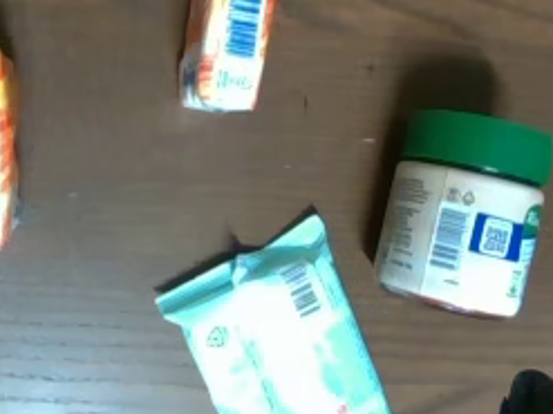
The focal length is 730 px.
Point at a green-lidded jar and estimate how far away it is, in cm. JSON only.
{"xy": [475, 166], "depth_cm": 30.8}
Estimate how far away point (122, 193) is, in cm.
32.8
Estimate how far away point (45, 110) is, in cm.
31.7
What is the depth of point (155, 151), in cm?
33.1
